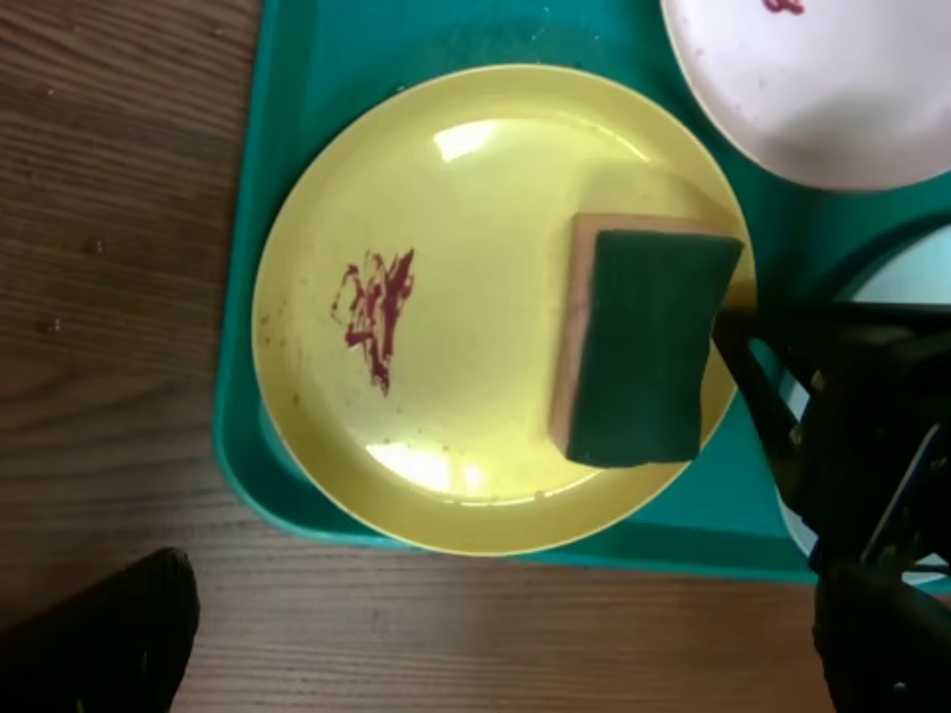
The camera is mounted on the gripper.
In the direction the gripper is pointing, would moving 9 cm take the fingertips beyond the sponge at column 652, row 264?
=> no
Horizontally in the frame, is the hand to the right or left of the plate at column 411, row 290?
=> right
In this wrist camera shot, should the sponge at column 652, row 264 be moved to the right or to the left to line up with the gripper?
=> left
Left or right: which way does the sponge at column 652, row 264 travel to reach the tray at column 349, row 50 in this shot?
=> left
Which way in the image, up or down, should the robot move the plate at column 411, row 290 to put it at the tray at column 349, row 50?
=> up
